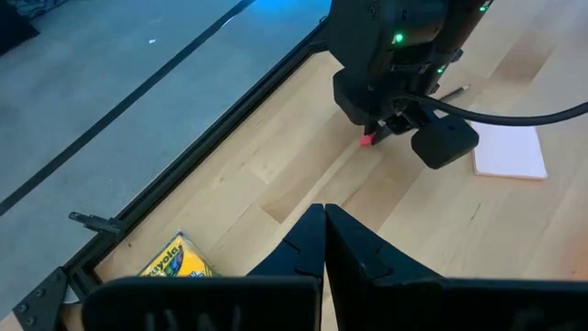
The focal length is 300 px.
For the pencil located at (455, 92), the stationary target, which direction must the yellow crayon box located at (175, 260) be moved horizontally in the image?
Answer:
Right
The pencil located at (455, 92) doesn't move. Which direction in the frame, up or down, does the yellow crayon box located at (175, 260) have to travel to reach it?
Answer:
Up
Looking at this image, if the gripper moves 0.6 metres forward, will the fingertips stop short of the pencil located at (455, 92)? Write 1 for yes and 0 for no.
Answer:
0
